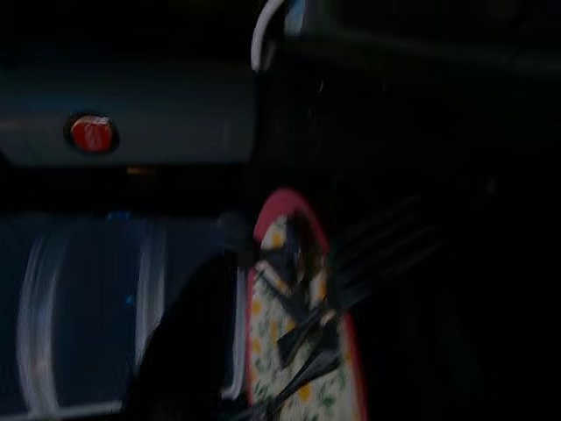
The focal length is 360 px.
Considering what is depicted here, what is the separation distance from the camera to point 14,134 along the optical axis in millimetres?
303

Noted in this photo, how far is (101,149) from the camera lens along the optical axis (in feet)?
1.096

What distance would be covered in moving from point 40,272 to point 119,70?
22.5 cm

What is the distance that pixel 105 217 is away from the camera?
42.1 centimetres

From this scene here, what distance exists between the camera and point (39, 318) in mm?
362

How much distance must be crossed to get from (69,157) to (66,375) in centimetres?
22.5

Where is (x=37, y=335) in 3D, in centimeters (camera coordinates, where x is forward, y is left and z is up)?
(36.1, 25.2, -12.9)

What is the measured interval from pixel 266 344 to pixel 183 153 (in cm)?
21.2

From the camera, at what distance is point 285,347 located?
17.3 centimetres

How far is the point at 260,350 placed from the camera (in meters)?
0.247

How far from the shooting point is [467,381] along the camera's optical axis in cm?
9.9

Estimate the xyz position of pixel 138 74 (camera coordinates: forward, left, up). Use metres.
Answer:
(0.325, 0.133, 0.124)

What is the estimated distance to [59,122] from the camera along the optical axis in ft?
1.018

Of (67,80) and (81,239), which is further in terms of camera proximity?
(81,239)

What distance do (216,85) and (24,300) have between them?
0.294 meters

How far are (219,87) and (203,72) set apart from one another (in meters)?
0.021

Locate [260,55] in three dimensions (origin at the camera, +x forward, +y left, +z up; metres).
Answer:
(0.340, 0.022, 0.147)

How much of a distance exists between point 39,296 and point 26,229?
0.076 m

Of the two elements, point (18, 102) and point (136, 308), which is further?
point (136, 308)

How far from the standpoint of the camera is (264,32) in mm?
332
